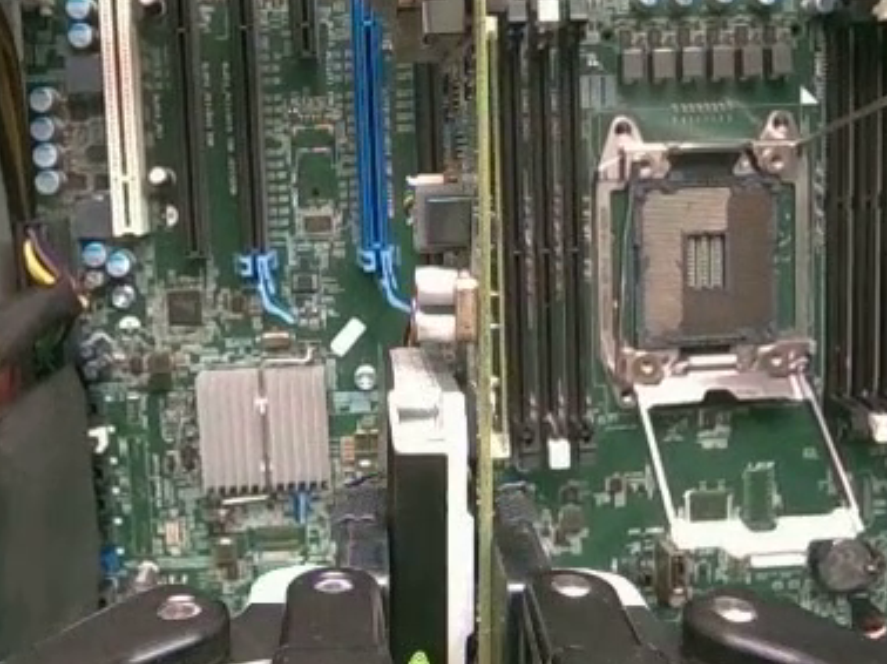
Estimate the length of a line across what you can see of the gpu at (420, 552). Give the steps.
True size ≈ 1.1 cm
Edge pixels: (390, 552), (475, 552)
Size in the image = 475 − 390 = 85 px
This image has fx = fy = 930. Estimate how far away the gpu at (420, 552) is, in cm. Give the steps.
Depth = focal length × true size ÷ size in the image = 930 × 1.1 ÷ 85 = 12.0 cm
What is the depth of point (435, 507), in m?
0.12
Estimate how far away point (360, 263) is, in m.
0.32
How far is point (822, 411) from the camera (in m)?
0.34
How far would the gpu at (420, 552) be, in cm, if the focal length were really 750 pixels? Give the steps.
Depth = focal length × true size ÷ size in the image = 750 × 1.1 ÷ 85 = 9.7 cm
